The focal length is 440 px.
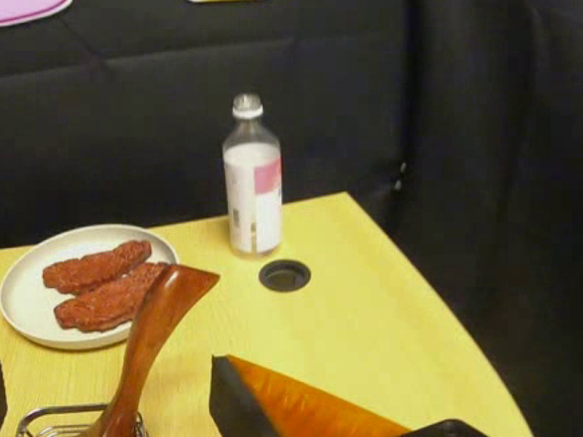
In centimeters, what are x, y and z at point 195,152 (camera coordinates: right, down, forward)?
(-15.0, -11.8, 65.6)

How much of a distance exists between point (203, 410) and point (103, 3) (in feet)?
1.866

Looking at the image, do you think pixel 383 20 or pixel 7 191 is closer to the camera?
pixel 7 191

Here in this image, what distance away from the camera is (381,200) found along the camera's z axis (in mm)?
885

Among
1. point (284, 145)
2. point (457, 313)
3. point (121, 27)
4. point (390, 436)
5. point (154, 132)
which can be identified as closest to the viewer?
point (390, 436)

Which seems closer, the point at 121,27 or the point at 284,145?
the point at 121,27

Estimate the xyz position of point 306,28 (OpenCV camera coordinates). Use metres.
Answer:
(0.048, -0.330, 0.629)

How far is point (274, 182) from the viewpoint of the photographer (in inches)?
17.68

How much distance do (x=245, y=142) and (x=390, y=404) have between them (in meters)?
0.308

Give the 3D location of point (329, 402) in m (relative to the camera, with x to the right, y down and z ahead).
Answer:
(0.017, 0.061, 0.119)

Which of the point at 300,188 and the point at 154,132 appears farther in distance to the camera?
the point at 300,188

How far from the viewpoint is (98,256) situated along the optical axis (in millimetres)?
463

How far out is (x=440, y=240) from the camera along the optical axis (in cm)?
82.7

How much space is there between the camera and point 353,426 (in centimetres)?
10.4

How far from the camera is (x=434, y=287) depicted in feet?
2.824

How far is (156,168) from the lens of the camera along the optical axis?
0.642 m

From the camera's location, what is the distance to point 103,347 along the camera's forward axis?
36.6 cm

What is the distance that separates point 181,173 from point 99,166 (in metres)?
0.132

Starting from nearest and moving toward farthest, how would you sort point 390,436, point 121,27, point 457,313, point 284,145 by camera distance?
point 390,436
point 121,27
point 284,145
point 457,313

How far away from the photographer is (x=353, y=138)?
2.534ft

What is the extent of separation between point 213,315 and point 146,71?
39.8cm

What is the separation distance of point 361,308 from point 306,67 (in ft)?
1.449

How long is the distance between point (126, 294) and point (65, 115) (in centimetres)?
32.8
